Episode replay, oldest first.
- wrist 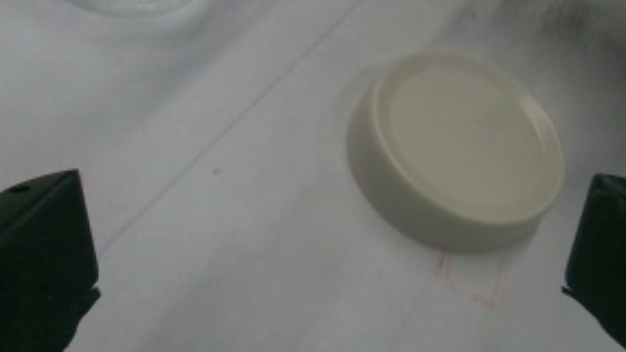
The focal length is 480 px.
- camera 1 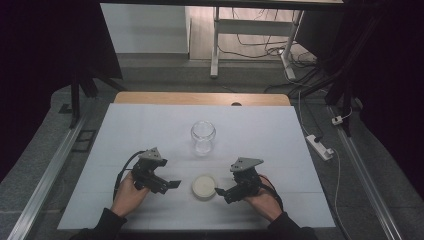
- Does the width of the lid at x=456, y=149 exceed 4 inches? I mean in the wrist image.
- No
